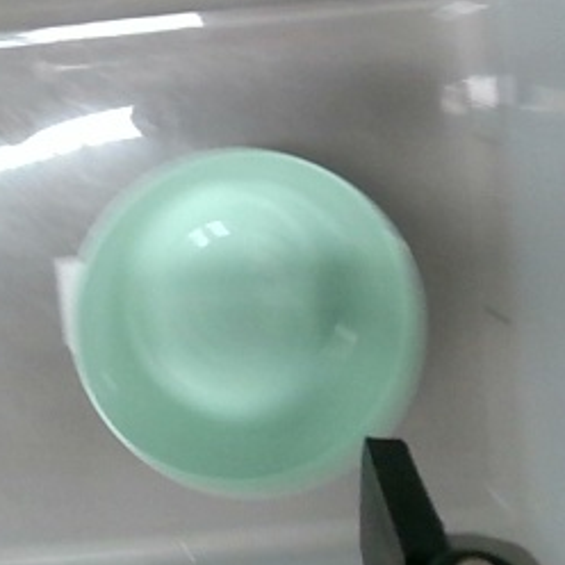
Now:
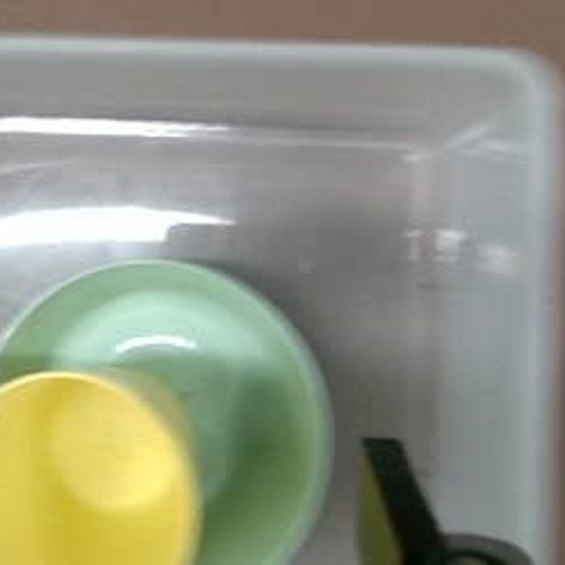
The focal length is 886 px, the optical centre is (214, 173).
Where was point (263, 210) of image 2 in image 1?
[316, 85]
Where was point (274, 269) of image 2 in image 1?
[334, 143]
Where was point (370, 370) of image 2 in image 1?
[440, 228]
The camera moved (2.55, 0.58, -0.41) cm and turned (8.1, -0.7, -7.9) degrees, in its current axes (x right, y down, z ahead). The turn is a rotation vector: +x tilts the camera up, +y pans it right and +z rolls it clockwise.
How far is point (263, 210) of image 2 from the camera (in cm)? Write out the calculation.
In image 1: (316, 85)
Lens distortion: small
Without the rotation = (316, 85) rotated by (-8.1, 0.7, 7.9) degrees = (329, 226)
Parallax in x = 329 - 263 = 66 px
Pixels from centre = 329 - 214 = 115 px
Depth = (focal length * move right - pixels from centre * move ahead) / parallax = (886 * 2.55 - 115 * (-0.41)) / 66 = (2259.3 - (-47.15)) / 66 = 2306.45 / 66 = 34.9 cm
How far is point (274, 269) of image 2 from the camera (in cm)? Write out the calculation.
In image 1: (334, 143)
Lens distortion: small
Without the rotation = (334, 143) rotated by (-8.1, 0.7, 7.9) degrees = (340, 286)
Parallax in x = 340 - 274 = 66 px
Pixels from centre = 340 - 214 = 126 px
Depth = (focal length * move right - pixels from centre * move ahead) / parallax = (886 * 2.55 - 126 * (-0.41)) / 66 = (2259.3 - (-51.66)) / 66 = 2310.96 / 66 = 35.0 cm
